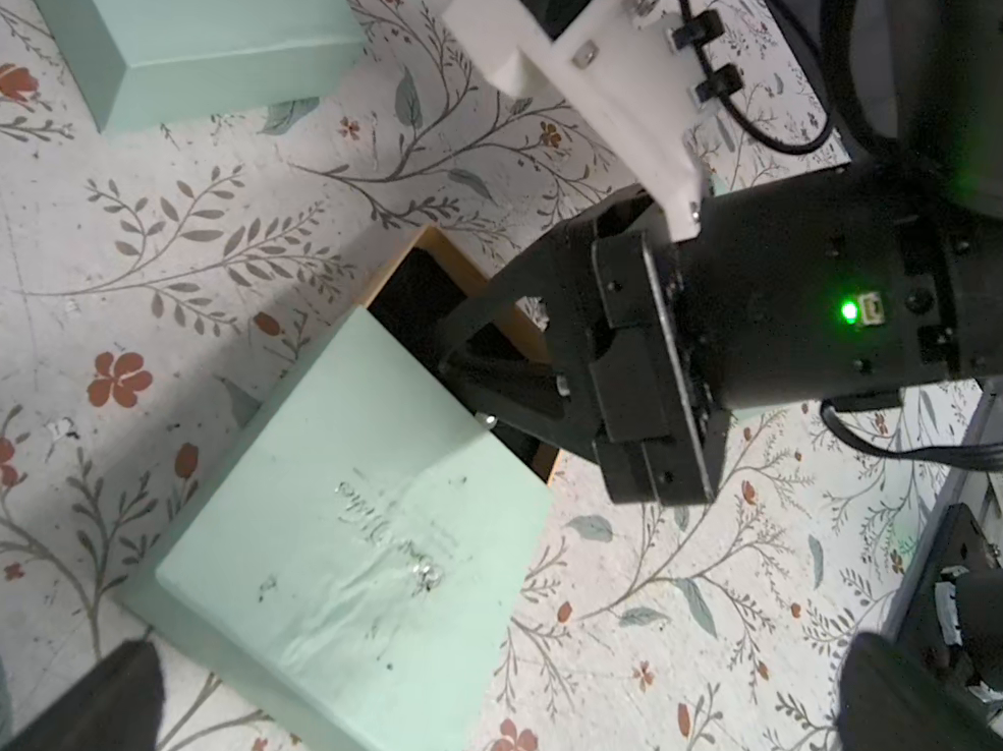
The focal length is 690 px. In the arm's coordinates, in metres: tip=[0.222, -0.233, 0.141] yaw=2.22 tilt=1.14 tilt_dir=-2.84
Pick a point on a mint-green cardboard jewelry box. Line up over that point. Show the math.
Mint-green cardboard jewelry box: at (337, 574)
Going straight down, the gripper lands at: (211, 704)
Gap right in the image ≈ 0.015 m
Gap up in the image ≈ 0.026 m
Image right, in the arm's axes = (cos(yaw), sin(yaw)) = (cos(2.22), sin(2.22)) = (-0.605, 0.797)
Image up, in the arm's axes = (-sin(yaw), cos(yaw)) = (-0.797, -0.605)
Move = gap right * image right + gap up * image up = 0.015 * (-0.605, 0.797) + 0.026 * (-0.797, -0.605) = (-0.030, -0.004) m
Target = tip + move = (0.222, -0.233) + (-0.030, -0.004) = (0.192, -0.237) m
Length of the move = sqrt((-0.030)^2 + (-0.004)^2) = 0.030 m
Lined up already (within 0.02 m)? 0.030 >= 0.02, so no
